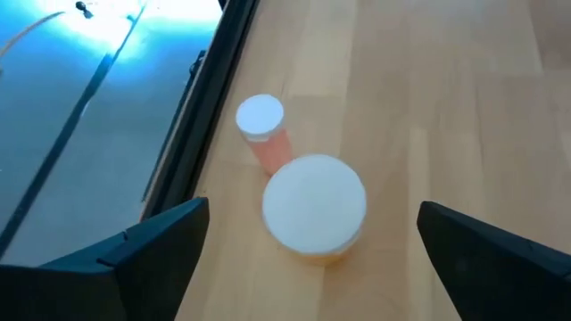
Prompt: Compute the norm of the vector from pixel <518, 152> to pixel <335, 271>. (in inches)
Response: 5.6 in

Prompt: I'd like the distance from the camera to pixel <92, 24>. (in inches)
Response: 70.2 in

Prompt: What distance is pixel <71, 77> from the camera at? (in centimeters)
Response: 158.8 cm

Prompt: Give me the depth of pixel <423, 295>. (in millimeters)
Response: 159 mm

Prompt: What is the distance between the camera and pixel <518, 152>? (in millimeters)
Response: 186 mm

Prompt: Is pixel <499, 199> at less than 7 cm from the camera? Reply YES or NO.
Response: NO

